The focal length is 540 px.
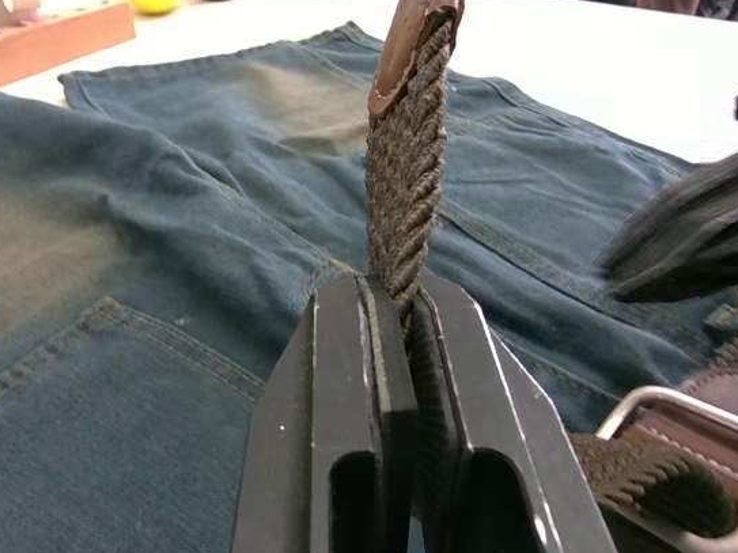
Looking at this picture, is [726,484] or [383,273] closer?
[383,273]

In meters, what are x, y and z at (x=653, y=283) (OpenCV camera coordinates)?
(0.081, 0.002, 0.155)

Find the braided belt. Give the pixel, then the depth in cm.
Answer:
(402,165), 8.5 cm

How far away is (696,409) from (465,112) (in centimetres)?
29.3

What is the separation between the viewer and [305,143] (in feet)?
1.168

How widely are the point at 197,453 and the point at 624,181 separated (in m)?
0.282

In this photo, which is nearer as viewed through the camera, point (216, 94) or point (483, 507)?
point (483, 507)

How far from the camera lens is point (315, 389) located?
6.3 cm

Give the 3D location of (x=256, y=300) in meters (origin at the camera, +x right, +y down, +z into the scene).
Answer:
(-0.048, 0.010, 0.224)

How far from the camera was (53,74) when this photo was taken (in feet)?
1.532

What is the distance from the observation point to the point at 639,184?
32.4 centimetres

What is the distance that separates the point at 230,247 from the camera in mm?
246

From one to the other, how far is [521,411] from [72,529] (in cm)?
16.6

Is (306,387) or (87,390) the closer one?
(306,387)

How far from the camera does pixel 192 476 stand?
18.2 centimetres

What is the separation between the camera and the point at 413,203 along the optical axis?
0.258 ft

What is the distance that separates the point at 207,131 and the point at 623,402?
0.984 ft

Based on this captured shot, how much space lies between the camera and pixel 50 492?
174mm
